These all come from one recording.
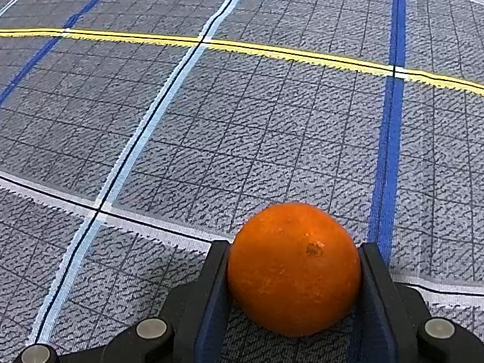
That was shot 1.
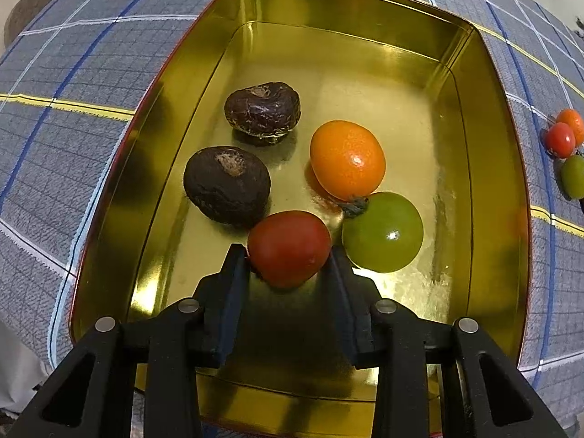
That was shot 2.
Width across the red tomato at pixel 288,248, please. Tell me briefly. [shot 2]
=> Edge to edge, the red tomato at pixel 288,248 spans 34mm.
